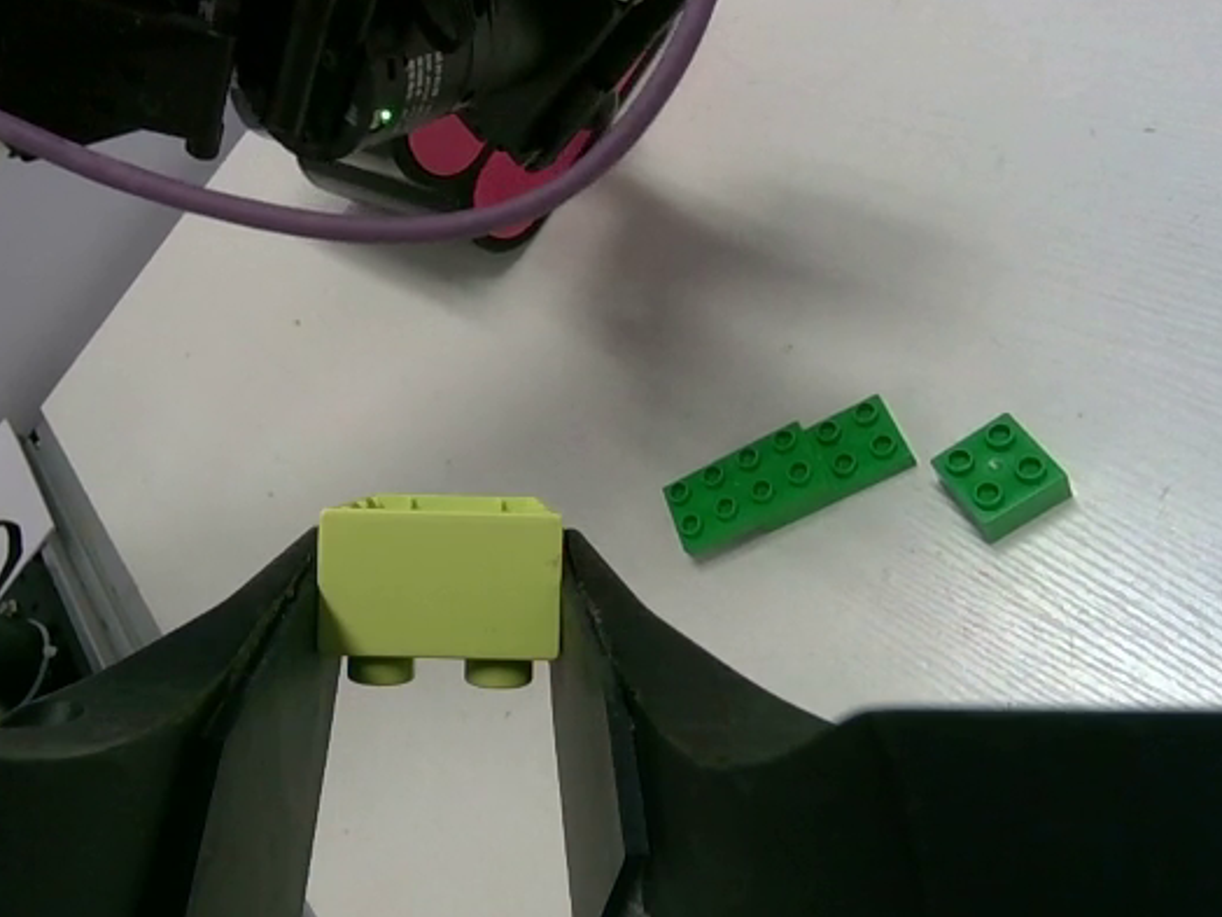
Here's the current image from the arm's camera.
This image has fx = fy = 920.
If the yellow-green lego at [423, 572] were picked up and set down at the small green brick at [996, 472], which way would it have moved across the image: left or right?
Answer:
Right.
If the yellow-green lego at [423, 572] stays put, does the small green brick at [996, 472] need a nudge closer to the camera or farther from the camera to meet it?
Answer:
Closer.
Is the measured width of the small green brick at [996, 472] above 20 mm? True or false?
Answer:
True.
